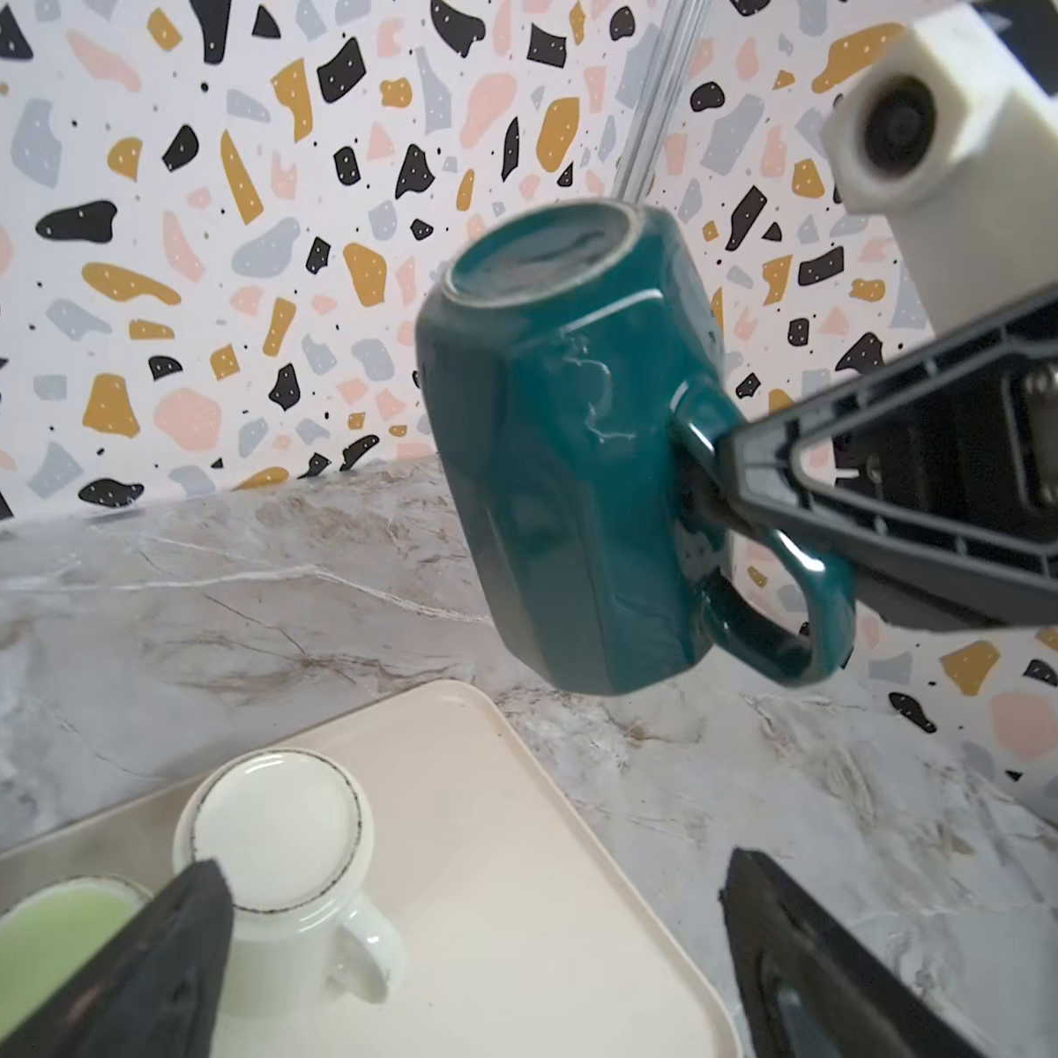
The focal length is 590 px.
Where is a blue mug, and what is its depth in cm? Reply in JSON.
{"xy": [582, 413], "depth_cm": 12.4}
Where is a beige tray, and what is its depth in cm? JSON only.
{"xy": [547, 964], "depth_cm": 31.7}
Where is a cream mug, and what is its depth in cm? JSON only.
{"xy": [276, 817], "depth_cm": 25.7}
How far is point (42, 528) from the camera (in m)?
0.477
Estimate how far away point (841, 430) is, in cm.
12.2
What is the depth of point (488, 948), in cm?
31.5
